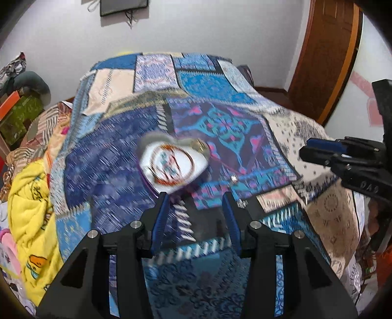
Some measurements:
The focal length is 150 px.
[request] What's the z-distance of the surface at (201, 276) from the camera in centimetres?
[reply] 12.1 cm.
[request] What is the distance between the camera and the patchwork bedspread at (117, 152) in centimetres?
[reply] 20.8 cm.
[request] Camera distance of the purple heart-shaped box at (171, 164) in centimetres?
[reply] 19.3 cm.
